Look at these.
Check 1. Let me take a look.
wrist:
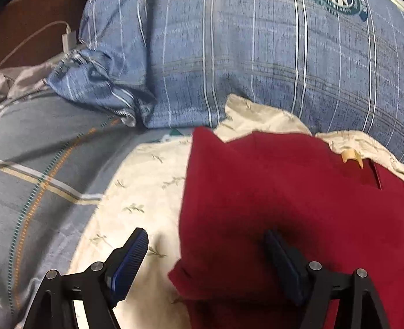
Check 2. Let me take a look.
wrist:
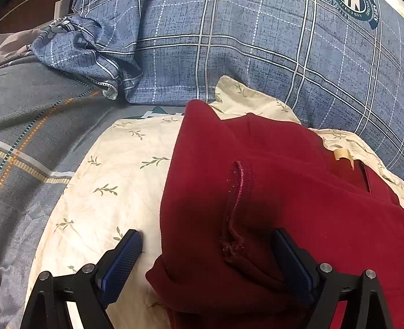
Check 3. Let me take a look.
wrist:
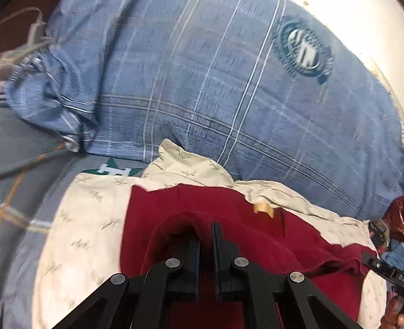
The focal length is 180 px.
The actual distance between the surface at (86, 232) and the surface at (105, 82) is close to 26.0 cm.
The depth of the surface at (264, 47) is 27.6 cm.
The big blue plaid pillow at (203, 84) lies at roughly 29.3 cm from the camera.
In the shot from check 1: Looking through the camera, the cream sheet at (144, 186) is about 19.1 cm away.
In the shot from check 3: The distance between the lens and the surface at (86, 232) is 14.6 cm.
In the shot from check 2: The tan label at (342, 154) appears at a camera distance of 19.2 cm.
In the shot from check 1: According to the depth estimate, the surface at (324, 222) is 10.4 cm from the camera.
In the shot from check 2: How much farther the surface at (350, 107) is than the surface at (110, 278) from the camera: 15.7 cm.
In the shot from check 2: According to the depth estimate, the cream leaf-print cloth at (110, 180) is 14.7 cm from the camera.
